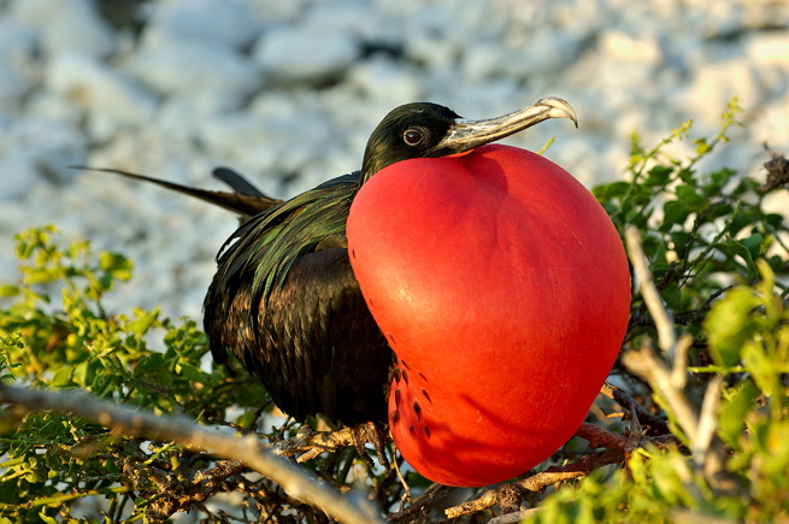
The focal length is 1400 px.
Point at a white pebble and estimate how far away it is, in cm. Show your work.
Location: (194, 68)
Endpoints: (131, 62), (259, 75)
Size in the image = √((259 − 131)² + (75 − 62)²) = 129 px
Real size ≈ 20.9 cm
Distance = focal length × real size / size in the image = 1400 × 20.9 / 129 = 226.8 cm
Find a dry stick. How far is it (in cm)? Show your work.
Location: (675, 375)
Endpoints: (626, 230), (713, 478)
Size in the image = √((713 − 626)² + (478 − 230)²) = 263 px
Real size ≈ 14.6 cm
Distance = focal length × real size / size in the image = 1400 × 14.6 / 263 = 77.7 cm
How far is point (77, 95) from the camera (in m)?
2.265
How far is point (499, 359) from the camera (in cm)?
98.5
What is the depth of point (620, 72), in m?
2.187
